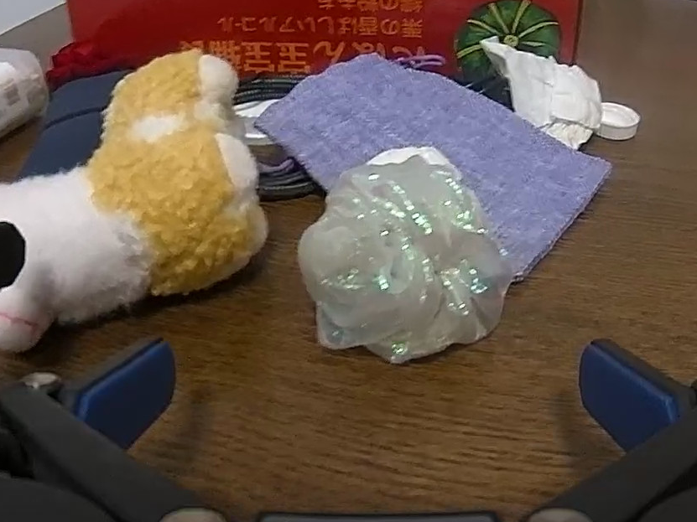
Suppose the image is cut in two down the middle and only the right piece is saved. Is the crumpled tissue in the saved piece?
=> yes
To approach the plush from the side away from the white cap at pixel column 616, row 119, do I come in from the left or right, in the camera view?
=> left
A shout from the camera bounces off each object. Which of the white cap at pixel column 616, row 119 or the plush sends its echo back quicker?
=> the plush
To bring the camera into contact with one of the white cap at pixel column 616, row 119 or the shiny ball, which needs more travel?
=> the white cap
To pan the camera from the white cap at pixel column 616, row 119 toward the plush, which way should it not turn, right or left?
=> right
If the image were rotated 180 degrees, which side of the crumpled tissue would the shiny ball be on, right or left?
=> right
